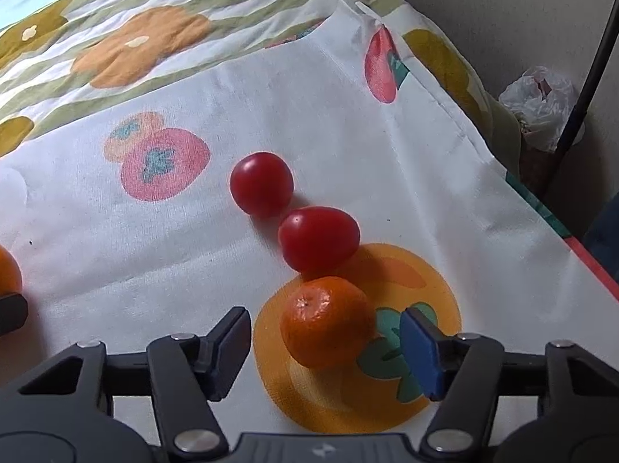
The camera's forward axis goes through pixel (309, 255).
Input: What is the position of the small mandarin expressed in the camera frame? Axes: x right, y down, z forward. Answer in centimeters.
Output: (0.2, 3.7, 14.4)
